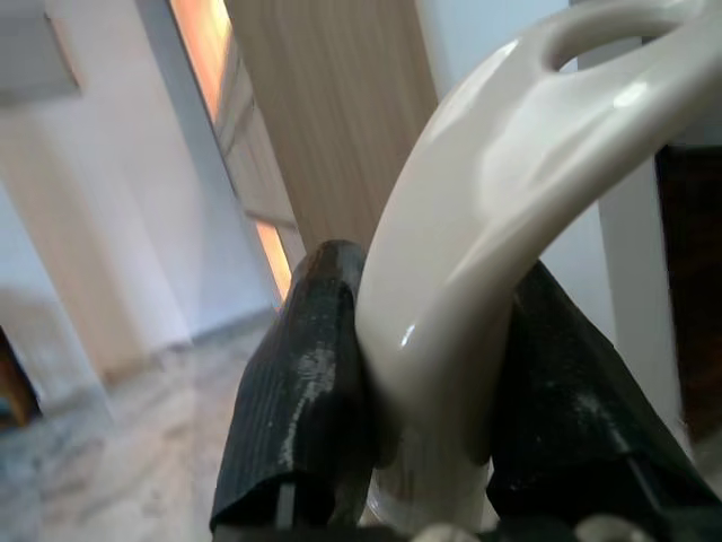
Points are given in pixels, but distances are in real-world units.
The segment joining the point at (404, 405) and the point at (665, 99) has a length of 5.8 centimetres.
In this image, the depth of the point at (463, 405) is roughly 6.1 centimetres.
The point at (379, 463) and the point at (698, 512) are 4.5 centimetres apart.
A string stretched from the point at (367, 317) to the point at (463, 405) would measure 1.7 centimetres.
